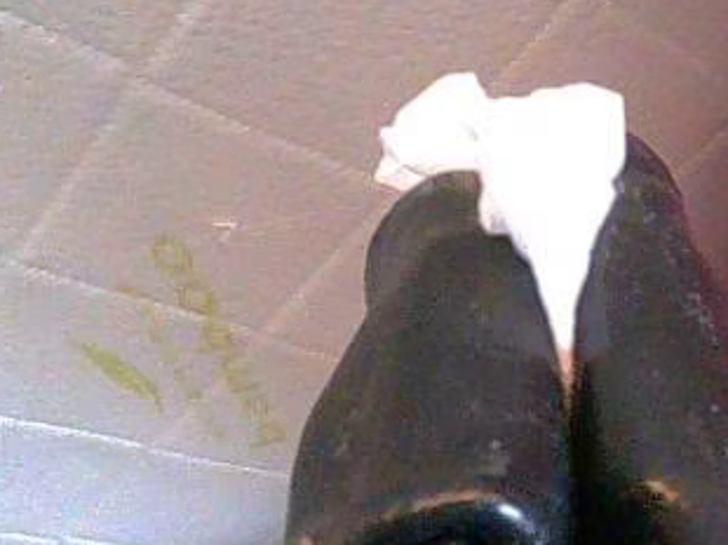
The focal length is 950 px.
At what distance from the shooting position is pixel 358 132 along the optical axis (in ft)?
1.08

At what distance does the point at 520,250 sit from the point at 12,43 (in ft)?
0.85

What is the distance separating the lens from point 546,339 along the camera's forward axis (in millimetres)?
62

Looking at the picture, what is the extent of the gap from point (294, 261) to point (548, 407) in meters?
0.32

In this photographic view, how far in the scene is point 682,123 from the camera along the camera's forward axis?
339 mm

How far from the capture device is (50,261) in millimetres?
365

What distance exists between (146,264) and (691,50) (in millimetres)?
213

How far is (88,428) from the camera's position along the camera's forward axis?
0.45 metres

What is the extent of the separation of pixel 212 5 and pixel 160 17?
0.01m

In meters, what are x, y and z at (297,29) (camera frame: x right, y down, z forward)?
(-0.020, -0.073, 0.296)

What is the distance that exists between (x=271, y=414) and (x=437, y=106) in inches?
15.50

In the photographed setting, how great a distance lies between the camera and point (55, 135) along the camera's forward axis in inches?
12.61

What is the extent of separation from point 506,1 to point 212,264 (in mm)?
152

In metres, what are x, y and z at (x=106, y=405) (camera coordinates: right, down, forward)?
(-0.113, 0.060, 0.438)

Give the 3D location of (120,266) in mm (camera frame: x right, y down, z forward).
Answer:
(-89, -2, 370)

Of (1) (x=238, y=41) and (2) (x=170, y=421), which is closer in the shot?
(1) (x=238, y=41)

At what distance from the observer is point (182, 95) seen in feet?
1.02

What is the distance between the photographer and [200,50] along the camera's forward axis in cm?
29.9

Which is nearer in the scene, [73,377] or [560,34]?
[560,34]

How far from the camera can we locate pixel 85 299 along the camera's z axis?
0.38 meters
